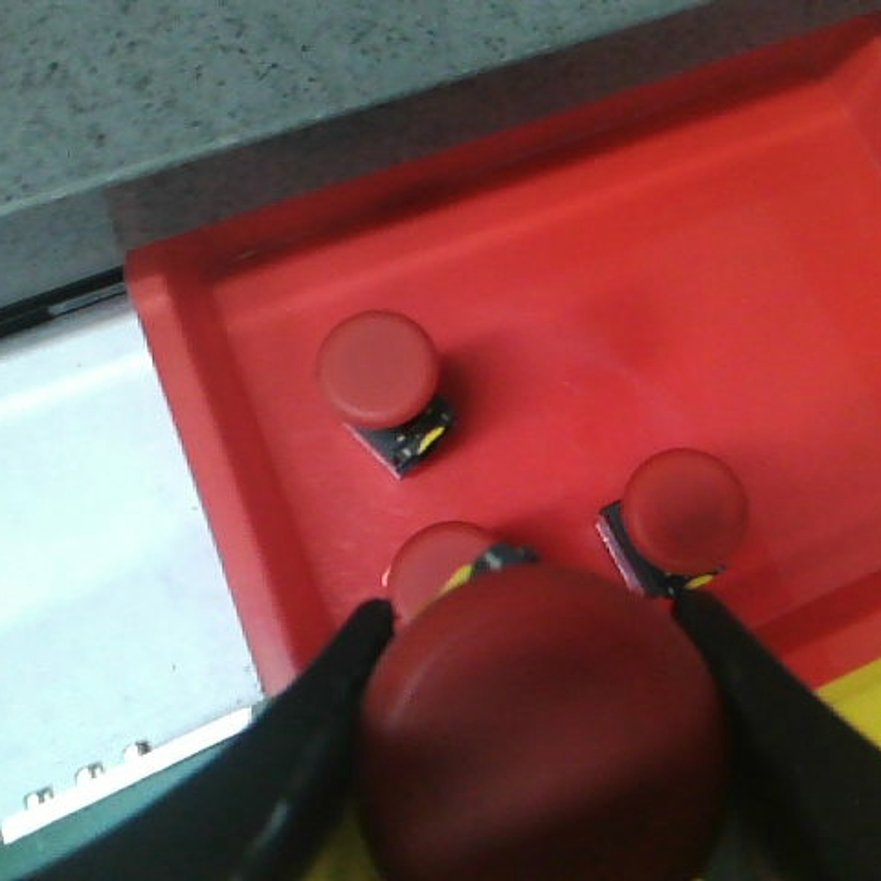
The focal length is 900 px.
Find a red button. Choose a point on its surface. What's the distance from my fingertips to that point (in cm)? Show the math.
Where the fingertips would meet: at (553, 667), depth ≈ 11.7 cm
Red button: at (379, 358), depth ≈ 28.0 cm
Ahead = object depth - fingertip depth = 28.0 - 11.7 = 16.3 cm
Right of the fingertips ≈ -5.0 cm
Down from the fingertips ≈ -5.1 cm
Distance = sqrt(ahead^2 + right^2 + down^2) = sqrt(16.3^2 + (-5.0)^2 + (-5.1)^2) = 17.8 cm
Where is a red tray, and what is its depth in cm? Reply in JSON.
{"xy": [779, 274], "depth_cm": 38.0}
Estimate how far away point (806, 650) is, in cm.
30.6
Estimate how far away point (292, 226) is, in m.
0.344
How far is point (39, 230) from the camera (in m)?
0.281
